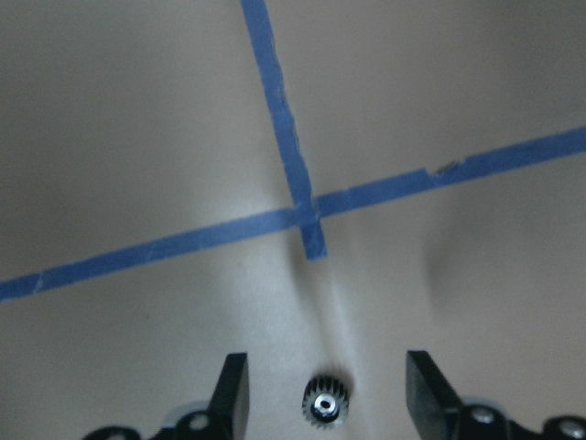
(1) Camera-to-small dark toothed bearing gear near (326, 403) range?
[A] 908 millimetres [B] 433 millimetres [C] 206 millimetres
Solution: C
(2) What move in the plane normal to the approach direction makes the tool tip face the small dark toothed bearing gear near (326, 403) head-on?
[A] right: 3 millimetres, up: 36 millimetres [B] right: 3 millimetres, down: 36 millimetres
Solution: B
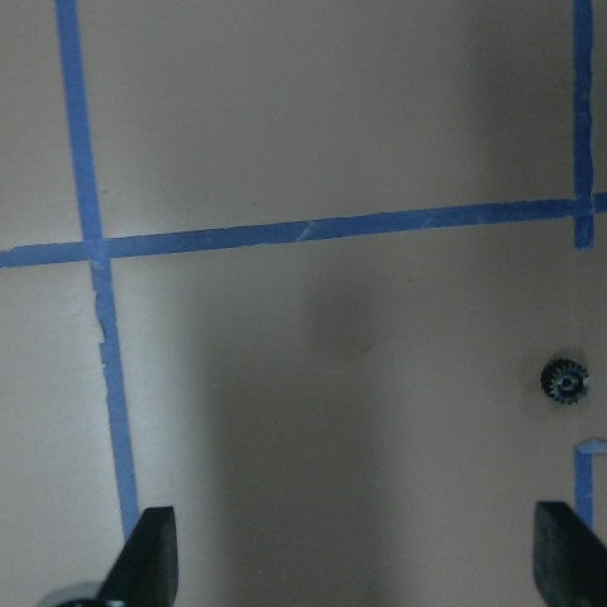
(3) Camera-to-small dark toothed bearing gear near (564, 378) range?
[A] 1169 millimetres [B] 290 millimetres [C] 145 millimetres [D] 583 millimetres
Solution: B
(4) What move in the plane normal to the approach direction makes the tool tip face the small dark toothed bearing gear near (564, 378) head-on?
[A] left: 115 millimetres, up: 7 millimetres [B] right: 115 millimetres, up: 7 millimetres
Solution: B
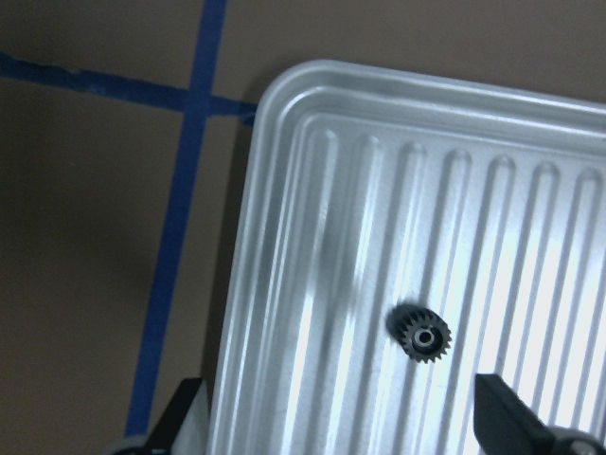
(5) Camera-to-small dark toothed bearing gear near (419, 331) range?
[A] 58 millimetres [B] 105 millimetres [C] 32 millimetres [D] 191 millimetres
Solution: D
(6) What move in the plane normal to the approach direction makes the tool tip face the ribbed silver tray near (445, 194) head-on?
[A] left: 51 millimetres, down: 68 millimetres [B] right: 51 millimetres, up: 68 millimetres [C] left: 51 millimetres, up: 68 millimetres [D] right: 51 millimetres, down: 68 millimetres
Solution: B
